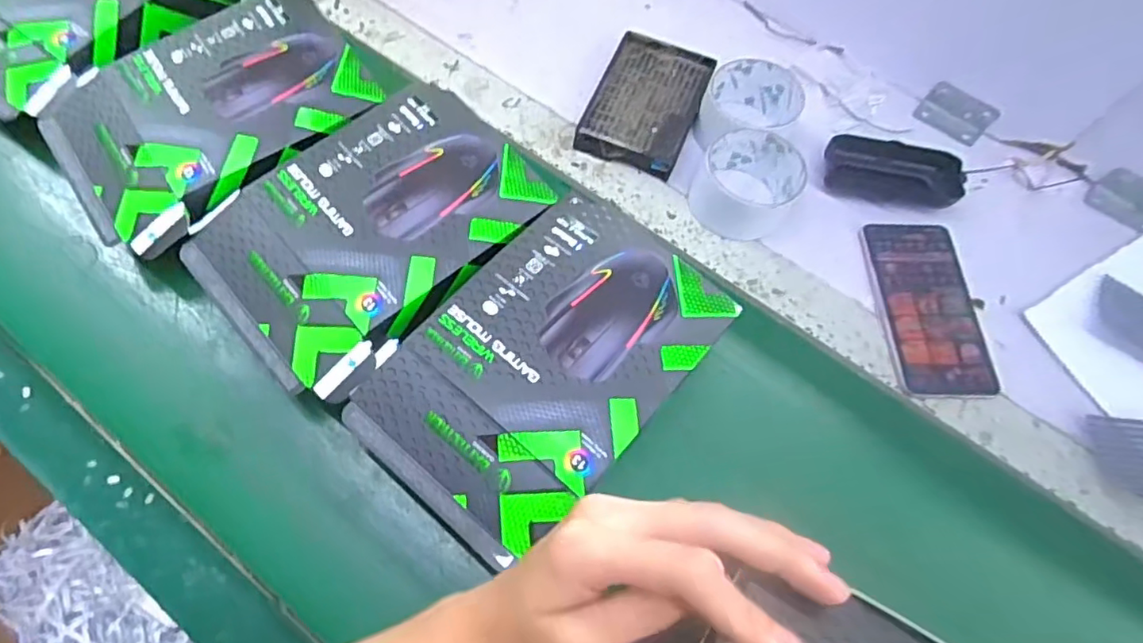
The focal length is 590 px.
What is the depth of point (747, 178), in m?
0.478
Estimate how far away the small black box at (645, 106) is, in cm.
53.8
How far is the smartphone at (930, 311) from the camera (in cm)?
48.2
